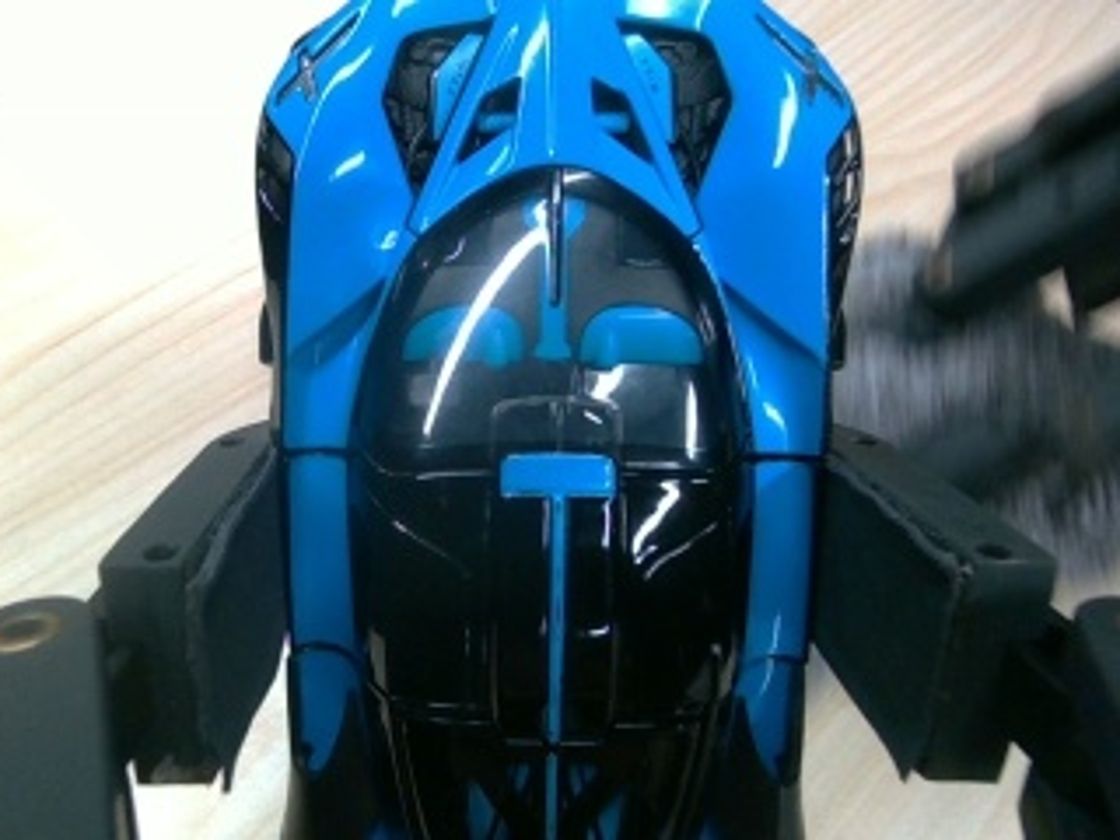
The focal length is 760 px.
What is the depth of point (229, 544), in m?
0.069
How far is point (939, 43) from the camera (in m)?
0.351
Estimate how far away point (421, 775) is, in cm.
7.5
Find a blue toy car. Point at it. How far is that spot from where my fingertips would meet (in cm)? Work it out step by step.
Where the fingertips would meet: at (534, 464), depth ~ 11.2 cm
Blue toy car: at (561, 173), depth ~ 7.6 cm
Ahead = object depth - fingertip depth = 7.6 - 11.2 = -3.6 cm
Right of the fingertips ~ -0.1 cm
Down from the fingertips ~ -3.1 cm
Distance = sqrt(ahead**2 + right**2 + down**2) = sqrt((-3.6)**2 + (-0.1)**2 + (-3.1)**2) = 4.8 cm
